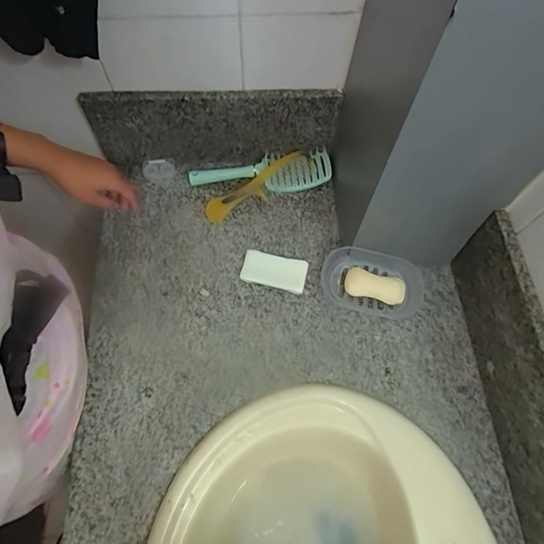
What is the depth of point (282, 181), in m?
0.689
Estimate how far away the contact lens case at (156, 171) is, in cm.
72.1
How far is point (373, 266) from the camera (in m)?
0.594
